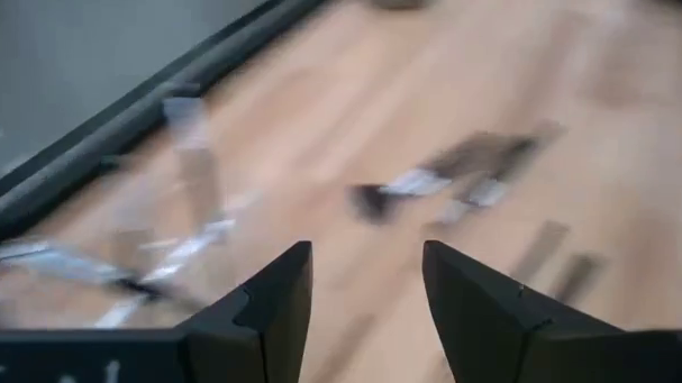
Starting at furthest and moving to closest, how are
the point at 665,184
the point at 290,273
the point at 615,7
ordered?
the point at 615,7 → the point at 665,184 → the point at 290,273

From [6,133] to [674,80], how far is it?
679 mm

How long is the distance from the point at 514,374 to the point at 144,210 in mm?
294

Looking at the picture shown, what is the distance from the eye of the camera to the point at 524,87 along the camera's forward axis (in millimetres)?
384

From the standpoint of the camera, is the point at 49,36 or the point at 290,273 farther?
the point at 49,36

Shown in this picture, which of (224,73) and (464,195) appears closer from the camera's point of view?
(464,195)

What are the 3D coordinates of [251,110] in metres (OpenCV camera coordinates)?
(-0.086, -0.077, 0.349)

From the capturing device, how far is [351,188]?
309 millimetres

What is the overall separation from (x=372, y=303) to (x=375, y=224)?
0.209 ft

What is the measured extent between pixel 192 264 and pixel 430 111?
25.6 cm

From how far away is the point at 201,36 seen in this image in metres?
0.392

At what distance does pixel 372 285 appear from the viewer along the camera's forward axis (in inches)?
10.45

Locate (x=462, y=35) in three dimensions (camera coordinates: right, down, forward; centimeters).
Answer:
(14.1, -18.2, 42.5)

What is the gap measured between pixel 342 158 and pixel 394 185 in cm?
5.2

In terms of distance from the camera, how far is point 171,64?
0.365 metres

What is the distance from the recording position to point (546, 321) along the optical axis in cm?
6.0

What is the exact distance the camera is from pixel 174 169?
0.310 meters

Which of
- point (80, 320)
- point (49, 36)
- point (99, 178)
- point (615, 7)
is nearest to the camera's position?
point (80, 320)

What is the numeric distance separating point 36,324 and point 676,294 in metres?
0.459

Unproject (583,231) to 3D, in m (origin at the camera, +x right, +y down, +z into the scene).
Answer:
(0.198, 0.033, 0.297)

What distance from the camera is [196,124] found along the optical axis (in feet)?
1.105

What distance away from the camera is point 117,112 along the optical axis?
0.332 meters

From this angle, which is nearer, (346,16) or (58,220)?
(58,220)
